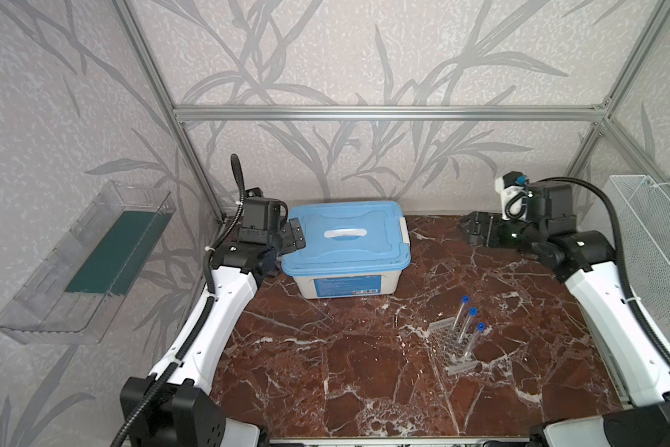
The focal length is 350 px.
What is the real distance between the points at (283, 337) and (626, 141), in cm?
103.4
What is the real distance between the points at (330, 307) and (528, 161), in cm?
78.3
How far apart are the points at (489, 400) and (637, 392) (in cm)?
45.6
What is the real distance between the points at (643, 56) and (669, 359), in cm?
78.3
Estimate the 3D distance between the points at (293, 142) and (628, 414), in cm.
98.9
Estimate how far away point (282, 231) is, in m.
0.731
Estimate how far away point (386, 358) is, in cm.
90.6
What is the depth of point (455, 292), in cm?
103.5
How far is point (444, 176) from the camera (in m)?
1.173
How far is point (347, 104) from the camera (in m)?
0.970
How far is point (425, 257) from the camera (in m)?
1.121
